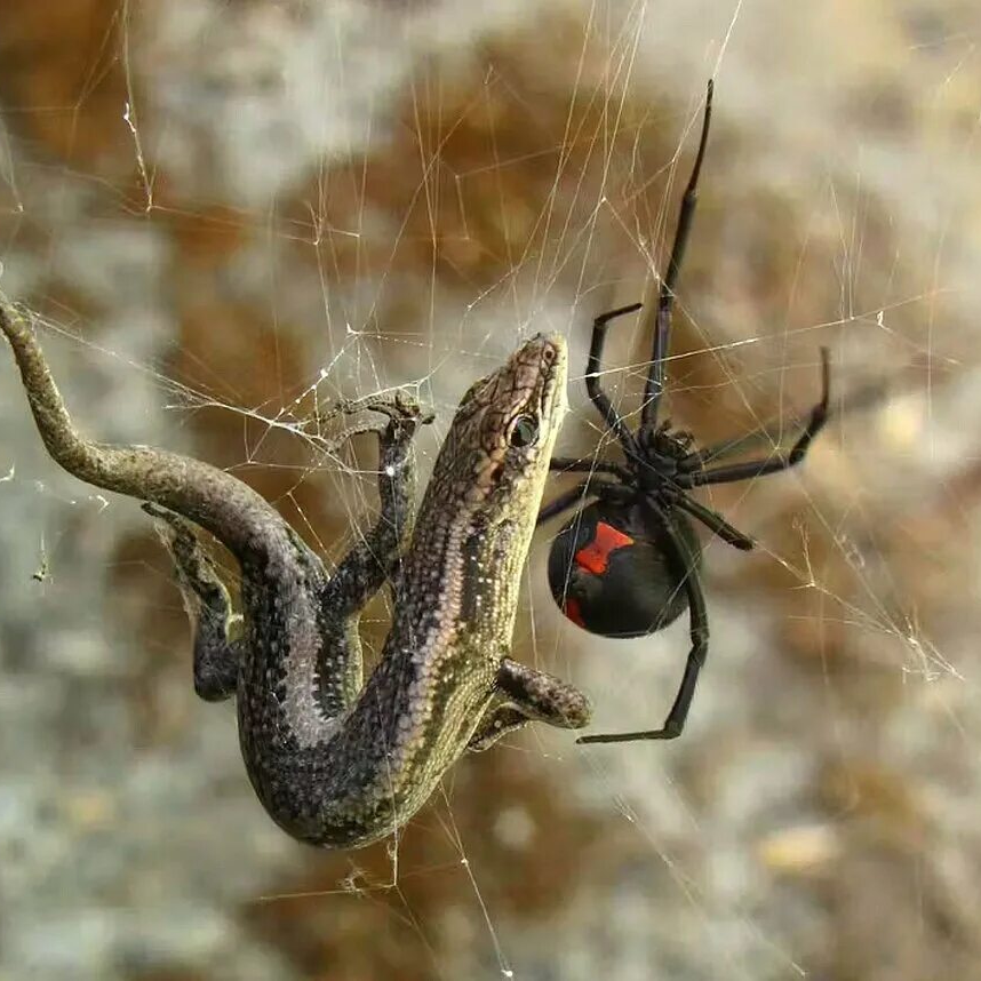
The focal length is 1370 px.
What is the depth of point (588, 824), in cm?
10.1
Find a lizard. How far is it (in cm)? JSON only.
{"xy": [312, 616], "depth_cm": 7.4}
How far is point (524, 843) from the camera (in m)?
0.102
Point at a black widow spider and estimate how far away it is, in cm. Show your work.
Location: (652, 503)
Opposite edges: (614, 740), (707, 97)
Size in the image = sqrt((707 - 614)^2 + (740 - 97)^2) = 650 px
Actual size: about 3.9 cm
Distance = focal length * actual size / size in the image = 1370 * 3.9 / 650 = 8.2 cm
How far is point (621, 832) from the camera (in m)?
0.102
